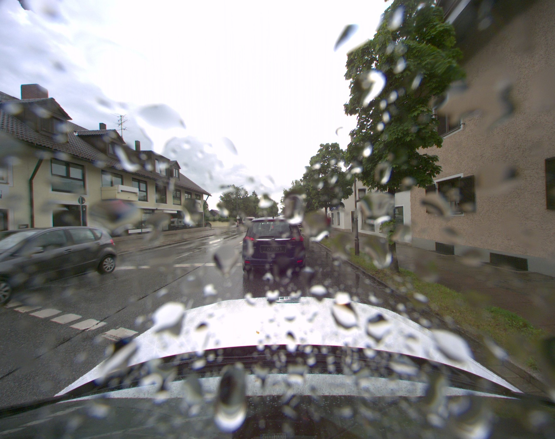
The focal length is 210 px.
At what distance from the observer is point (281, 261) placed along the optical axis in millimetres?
5365

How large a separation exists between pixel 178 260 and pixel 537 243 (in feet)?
36.6

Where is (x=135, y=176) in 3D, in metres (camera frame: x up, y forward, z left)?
(4.07, 20.63, 14.47)

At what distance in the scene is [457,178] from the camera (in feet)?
23.9

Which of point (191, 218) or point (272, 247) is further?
point (191, 218)

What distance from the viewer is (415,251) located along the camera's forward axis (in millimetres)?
8501

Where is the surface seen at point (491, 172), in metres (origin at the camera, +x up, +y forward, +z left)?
(1.31, 6.01, -6.09)

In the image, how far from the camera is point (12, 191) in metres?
11.4

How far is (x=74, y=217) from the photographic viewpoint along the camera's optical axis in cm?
1463

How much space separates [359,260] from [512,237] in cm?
389

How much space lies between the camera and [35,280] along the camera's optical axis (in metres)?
4.69

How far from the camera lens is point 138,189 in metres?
19.0

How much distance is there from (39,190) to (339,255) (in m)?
17.8

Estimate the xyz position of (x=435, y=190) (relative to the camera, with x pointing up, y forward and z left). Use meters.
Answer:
(1.12, 8.30, -6.15)

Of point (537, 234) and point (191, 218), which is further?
point (191, 218)

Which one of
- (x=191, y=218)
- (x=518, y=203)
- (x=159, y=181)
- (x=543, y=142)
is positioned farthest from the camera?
(x=191, y=218)

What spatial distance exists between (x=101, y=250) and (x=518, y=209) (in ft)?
38.5

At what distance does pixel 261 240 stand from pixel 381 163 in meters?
3.41

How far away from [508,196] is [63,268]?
1180 cm

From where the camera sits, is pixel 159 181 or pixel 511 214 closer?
pixel 511 214

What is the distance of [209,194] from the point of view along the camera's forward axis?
37524mm

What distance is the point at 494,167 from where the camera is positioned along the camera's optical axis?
5.94 metres

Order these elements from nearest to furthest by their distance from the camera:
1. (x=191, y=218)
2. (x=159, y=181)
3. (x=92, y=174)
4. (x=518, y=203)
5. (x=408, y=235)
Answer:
1. (x=518, y=203)
2. (x=408, y=235)
3. (x=92, y=174)
4. (x=159, y=181)
5. (x=191, y=218)
